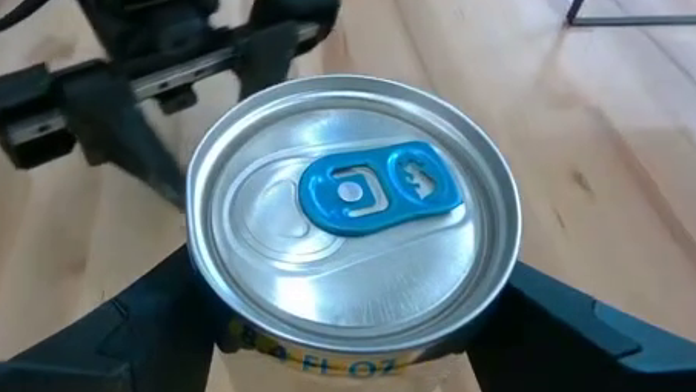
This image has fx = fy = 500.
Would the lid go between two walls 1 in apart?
no
